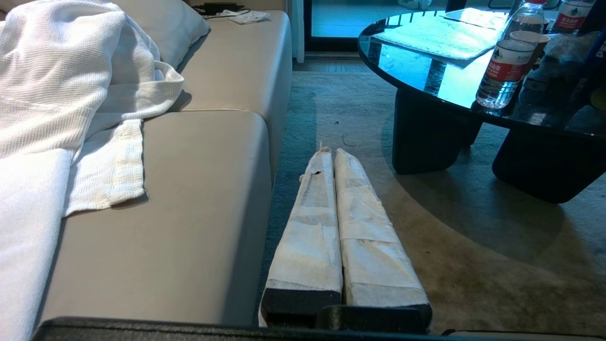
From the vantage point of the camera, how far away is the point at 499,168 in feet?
3.68

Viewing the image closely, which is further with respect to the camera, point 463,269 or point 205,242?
point 463,269

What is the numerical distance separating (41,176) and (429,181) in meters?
1.09

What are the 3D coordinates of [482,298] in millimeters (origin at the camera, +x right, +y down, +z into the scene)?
(465, 320, 793)

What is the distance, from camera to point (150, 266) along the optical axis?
13.99 inches

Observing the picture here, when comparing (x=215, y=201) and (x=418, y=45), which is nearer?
(x=215, y=201)

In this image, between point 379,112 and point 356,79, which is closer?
point 379,112

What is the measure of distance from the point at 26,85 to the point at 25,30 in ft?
0.33

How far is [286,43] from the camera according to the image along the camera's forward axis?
3.659 ft

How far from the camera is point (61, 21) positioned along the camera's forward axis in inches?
21.02

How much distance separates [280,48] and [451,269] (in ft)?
2.77

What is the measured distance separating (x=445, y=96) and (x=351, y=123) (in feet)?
2.47

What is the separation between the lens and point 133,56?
24.30 inches

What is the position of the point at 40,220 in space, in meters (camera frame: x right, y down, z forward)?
(-0.324, 0.056, 0.374)

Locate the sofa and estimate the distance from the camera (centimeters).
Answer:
(189, 199), 44.4 centimeters

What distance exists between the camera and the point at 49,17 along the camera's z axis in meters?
0.52

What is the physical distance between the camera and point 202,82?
76.5cm

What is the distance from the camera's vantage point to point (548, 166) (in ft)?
3.26
